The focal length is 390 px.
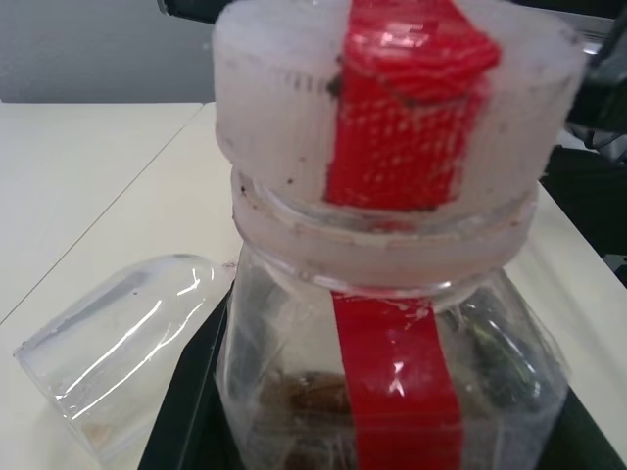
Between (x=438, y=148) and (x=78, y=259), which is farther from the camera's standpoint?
(x=78, y=259)

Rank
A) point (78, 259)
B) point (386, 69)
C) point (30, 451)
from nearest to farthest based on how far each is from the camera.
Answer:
point (386, 69)
point (30, 451)
point (78, 259)

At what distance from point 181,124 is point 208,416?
497 millimetres

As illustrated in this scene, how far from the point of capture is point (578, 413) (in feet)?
0.234

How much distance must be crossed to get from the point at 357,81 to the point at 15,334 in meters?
0.250

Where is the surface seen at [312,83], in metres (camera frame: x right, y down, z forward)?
(0.000, -0.037, 0.091)

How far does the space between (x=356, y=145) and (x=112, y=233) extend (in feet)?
0.953

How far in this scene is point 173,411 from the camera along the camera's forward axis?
0.198ft

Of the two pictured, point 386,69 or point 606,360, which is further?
point 606,360

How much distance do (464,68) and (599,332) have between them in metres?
0.197

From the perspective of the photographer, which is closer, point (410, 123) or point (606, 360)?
point (410, 123)

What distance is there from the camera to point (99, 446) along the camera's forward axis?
15.8cm

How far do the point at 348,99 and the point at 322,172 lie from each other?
0.023m

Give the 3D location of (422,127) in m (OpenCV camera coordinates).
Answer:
(0.022, -0.022, 0.077)

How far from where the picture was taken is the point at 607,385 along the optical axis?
0.191 metres

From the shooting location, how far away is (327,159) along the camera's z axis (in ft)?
0.305

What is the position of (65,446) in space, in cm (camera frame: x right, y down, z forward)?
(-10.6, 8.9, 16.2)

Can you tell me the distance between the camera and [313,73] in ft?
0.297

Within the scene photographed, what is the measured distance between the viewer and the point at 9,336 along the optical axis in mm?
220

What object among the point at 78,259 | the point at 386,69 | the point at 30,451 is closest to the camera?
the point at 386,69

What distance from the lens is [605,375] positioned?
0.194 metres

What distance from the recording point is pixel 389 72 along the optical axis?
7.0cm
